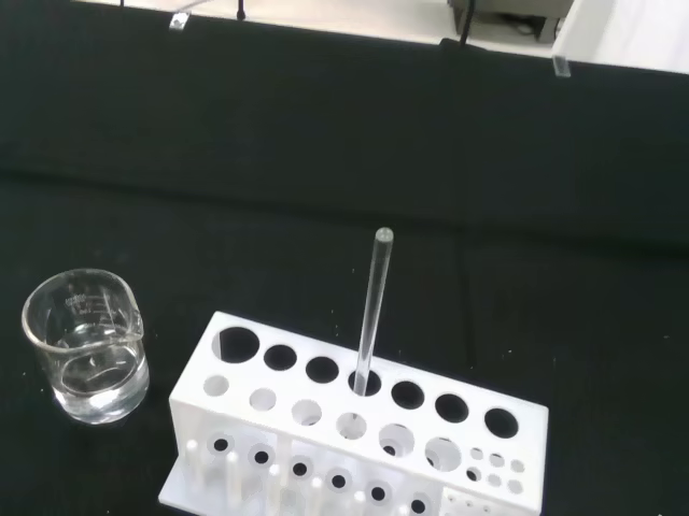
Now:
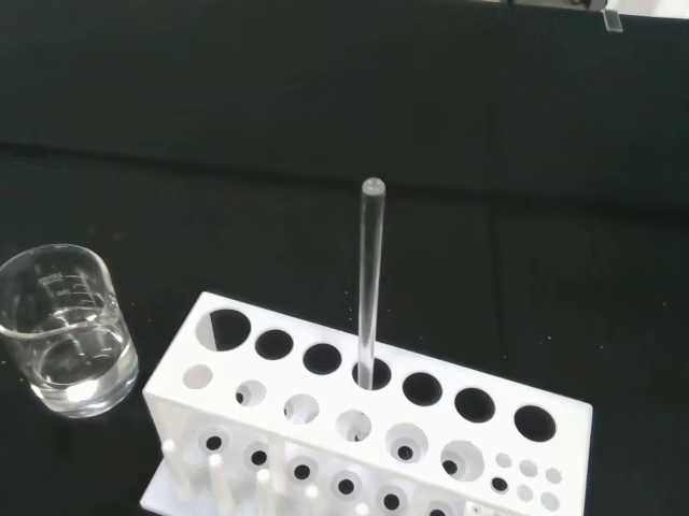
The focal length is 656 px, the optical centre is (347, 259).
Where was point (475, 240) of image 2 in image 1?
[445, 264]
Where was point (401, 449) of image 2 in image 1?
[385, 448]
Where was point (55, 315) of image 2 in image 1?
[76, 330]
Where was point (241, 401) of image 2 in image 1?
[254, 406]
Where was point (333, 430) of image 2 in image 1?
[334, 430]
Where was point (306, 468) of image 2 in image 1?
[303, 465]
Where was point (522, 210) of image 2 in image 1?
[486, 237]
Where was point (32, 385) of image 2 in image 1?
[58, 393]
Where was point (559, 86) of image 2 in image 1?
[516, 125]
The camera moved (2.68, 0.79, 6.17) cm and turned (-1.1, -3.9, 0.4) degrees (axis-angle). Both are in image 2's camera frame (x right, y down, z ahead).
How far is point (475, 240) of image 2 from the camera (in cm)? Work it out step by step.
Same point in image 1: (445, 264)
Lens distortion: small
Corrected for the turn = (445, 264) rotated by (1.1, 3.9, -0.4) degrees = (491, 251)
Parallax in x = 491 - 475 = 16 px
Pixels from centre = 491 - 347 = 144 px
Depth = (focal length * move right - pixels from centre * move ahead) / parallax = (656 * 2.68 - 144 * 6.17) / 16 = (1758.08 - 888.48) / 16 = 869.6 / 16 = 54.4 cm
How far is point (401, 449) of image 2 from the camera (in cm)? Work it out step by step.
Same point in image 1: (385, 448)
Lens distortion: small
Corrected for the turn = (385, 448) rotated by (1.1, 3.9, -0.4) degrees = (431, 435)
Parallax in x = 431 - 401 = 30 px
Pixels from centre = 431 - 347 = 84 px
Depth = (focal length * move right - pixels from centre * move ahead) / parallax = (656 * 2.68 - 84 * 6.17) / 30 = (1758.08 - 518.28) / 30 = 1239.8 / 30 = 41.3 cm
